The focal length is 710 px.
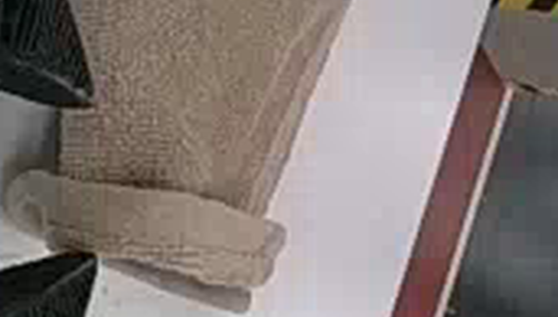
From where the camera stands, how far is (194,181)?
1.029ft

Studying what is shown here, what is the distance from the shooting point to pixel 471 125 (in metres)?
2.88

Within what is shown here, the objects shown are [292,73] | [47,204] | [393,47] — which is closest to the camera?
[47,204]

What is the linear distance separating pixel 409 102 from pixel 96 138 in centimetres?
25.7

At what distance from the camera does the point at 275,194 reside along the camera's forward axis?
0.38 meters

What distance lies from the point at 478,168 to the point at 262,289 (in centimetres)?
282.3

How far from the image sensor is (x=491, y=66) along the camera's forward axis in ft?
9.63

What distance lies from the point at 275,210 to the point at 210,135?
7.9 centimetres

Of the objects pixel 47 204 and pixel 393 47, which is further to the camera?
pixel 393 47

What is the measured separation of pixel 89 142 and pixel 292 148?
125 millimetres

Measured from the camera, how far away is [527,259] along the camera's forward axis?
13.652 feet

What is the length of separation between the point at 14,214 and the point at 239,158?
0.348 ft

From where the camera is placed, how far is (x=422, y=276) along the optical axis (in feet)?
9.11

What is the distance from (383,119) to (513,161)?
325.1cm

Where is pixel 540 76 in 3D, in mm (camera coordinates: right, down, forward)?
(1063, -331, 2802)

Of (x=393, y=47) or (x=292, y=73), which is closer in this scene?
(x=292, y=73)

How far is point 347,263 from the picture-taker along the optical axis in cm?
45.3

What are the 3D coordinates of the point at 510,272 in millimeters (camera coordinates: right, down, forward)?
(1314, 647, 3893)

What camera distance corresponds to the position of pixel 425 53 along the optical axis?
0.49 m

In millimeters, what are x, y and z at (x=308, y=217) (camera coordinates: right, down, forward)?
(18, 34, 409)

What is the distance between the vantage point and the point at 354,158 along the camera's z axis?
43.8 centimetres

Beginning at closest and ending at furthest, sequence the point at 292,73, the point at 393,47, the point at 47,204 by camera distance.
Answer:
the point at 47,204
the point at 292,73
the point at 393,47
